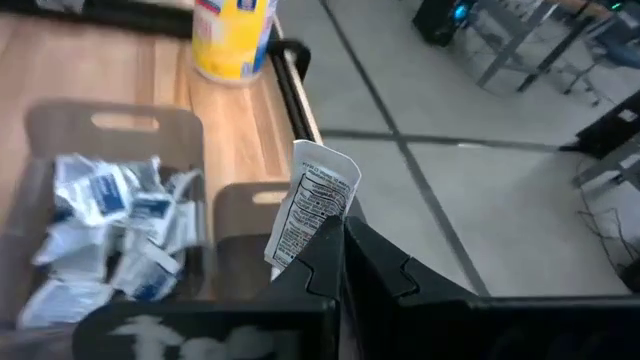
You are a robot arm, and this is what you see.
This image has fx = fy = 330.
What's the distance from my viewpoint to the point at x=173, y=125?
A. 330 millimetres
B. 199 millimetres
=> A
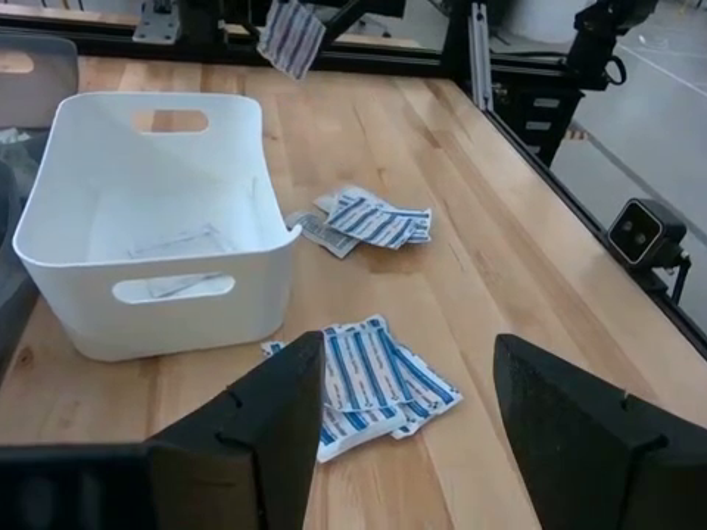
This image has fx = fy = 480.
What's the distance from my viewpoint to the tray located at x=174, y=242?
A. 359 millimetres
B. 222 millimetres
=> A
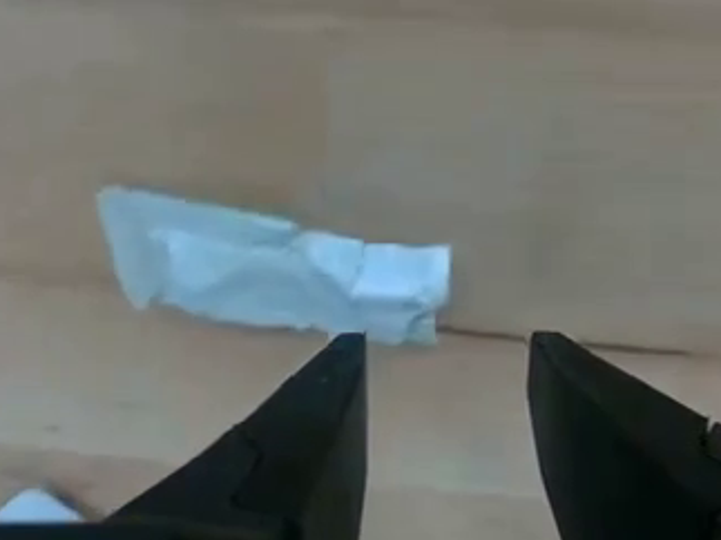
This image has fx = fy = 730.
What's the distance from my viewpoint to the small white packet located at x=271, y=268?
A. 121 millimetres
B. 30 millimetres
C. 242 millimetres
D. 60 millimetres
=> A
